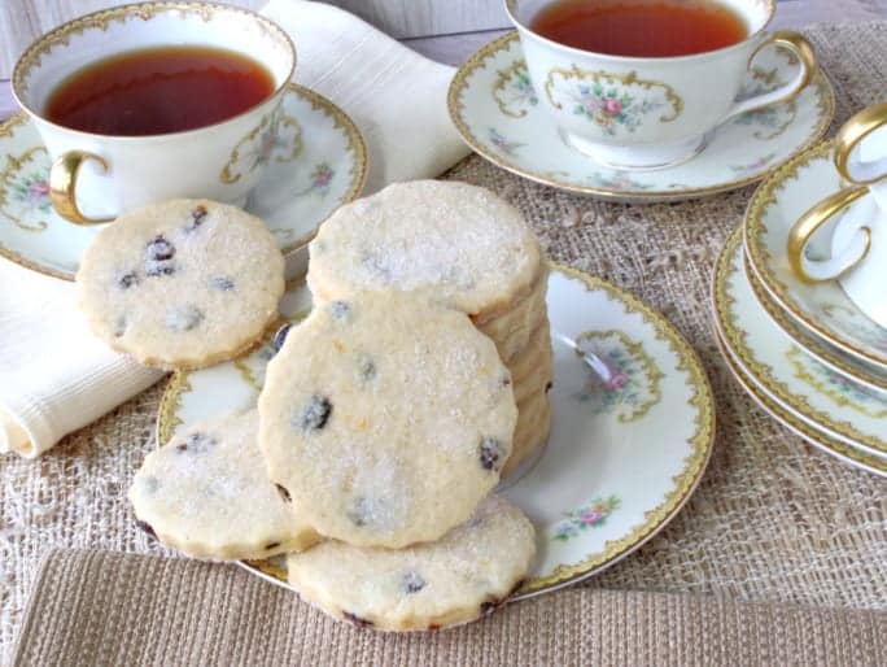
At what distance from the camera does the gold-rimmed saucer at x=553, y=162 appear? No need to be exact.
587 millimetres
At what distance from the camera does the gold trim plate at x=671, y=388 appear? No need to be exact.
483 millimetres
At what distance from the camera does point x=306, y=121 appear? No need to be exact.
609 millimetres
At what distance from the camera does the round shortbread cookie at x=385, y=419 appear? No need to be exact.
423 millimetres
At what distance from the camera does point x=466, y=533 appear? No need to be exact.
433 millimetres
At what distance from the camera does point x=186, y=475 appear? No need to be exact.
443 millimetres
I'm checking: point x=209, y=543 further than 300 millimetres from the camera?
yes
